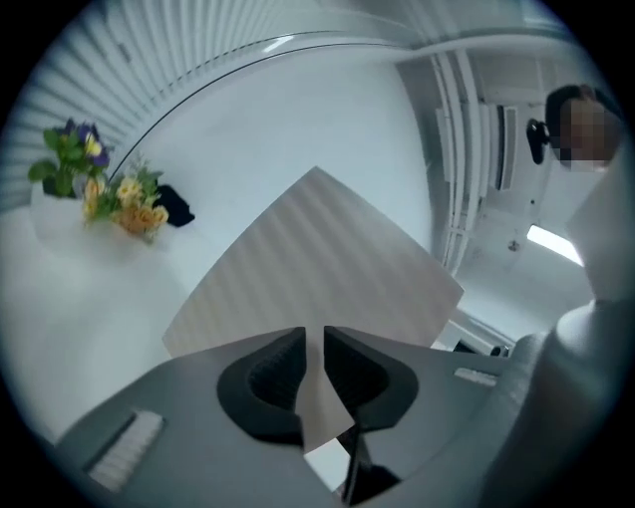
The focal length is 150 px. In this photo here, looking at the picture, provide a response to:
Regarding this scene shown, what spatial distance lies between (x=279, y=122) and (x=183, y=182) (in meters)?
0.485

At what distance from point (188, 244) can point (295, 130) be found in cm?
69.6

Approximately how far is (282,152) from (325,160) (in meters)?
0.243

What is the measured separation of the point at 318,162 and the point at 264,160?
0.283m

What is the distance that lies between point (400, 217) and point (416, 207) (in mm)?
356

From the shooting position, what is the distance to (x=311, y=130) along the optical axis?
623mm

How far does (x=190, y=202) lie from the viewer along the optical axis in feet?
1.602

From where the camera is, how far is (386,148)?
3.021 ft

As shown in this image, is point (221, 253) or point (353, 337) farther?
point (221, 253)

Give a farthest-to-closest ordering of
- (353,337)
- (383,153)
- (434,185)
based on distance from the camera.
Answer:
(434,185) > (383,153) > (353,337)

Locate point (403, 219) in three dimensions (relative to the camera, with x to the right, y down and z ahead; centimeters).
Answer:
(86.1, -34.4, 136.6)

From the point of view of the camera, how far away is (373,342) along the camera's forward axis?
83 mm

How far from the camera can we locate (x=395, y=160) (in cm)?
101.6

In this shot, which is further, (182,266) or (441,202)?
(441,202)

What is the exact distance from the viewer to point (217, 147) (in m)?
0.458

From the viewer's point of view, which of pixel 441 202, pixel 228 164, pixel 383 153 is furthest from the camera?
pixel 441 202

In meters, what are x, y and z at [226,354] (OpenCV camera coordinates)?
(-0.049, 0.055, 0.066)

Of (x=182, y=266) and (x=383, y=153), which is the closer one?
(x=182, y=266)

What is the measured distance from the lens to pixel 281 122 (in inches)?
21.11

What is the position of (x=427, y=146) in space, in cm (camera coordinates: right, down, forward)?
(121.5, -118.5, 122.1)

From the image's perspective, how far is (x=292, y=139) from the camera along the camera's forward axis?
600mm

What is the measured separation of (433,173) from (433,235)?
3.406 feet

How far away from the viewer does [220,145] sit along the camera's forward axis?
46.1 centimetres
